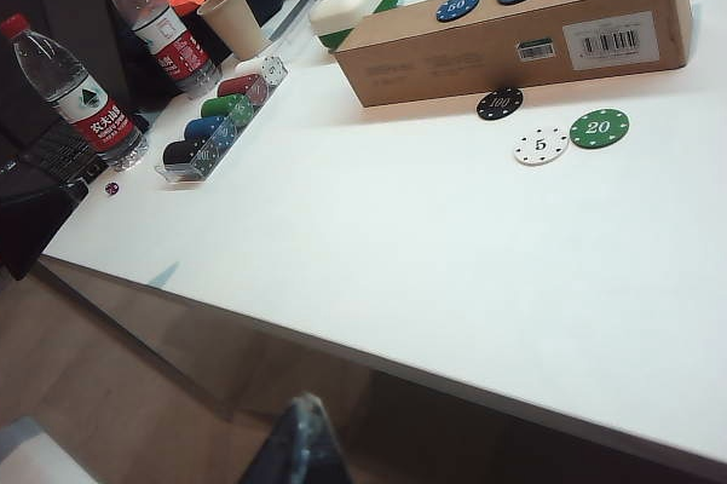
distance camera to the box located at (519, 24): 42 cm
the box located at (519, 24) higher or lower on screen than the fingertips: higher
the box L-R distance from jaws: 13 cm to the right
